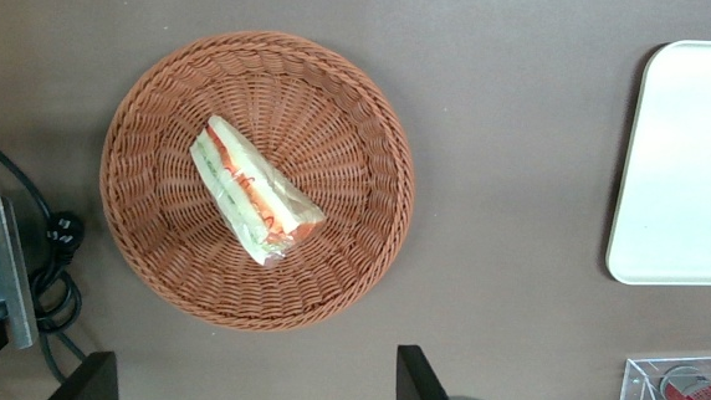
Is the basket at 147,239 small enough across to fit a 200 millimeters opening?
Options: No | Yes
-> No
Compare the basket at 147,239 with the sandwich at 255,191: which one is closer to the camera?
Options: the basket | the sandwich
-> the sandwich
